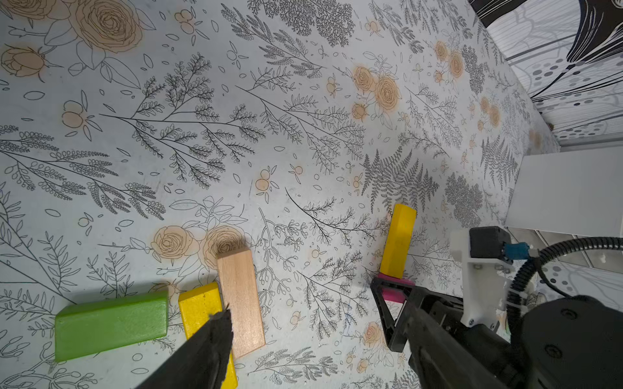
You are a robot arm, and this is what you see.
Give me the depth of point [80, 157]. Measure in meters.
0.155 meters
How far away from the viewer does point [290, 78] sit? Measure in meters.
0.227 meters
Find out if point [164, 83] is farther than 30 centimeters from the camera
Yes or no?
no
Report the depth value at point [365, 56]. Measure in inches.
10.8 inches
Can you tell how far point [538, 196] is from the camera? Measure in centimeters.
44.9 centimeters
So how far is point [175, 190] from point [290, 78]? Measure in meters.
0.150 meters
